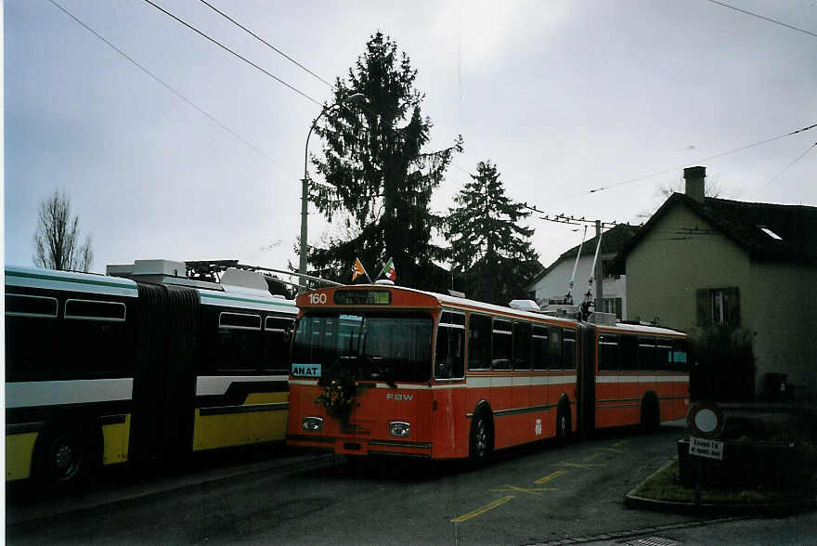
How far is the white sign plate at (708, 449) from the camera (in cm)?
908.6
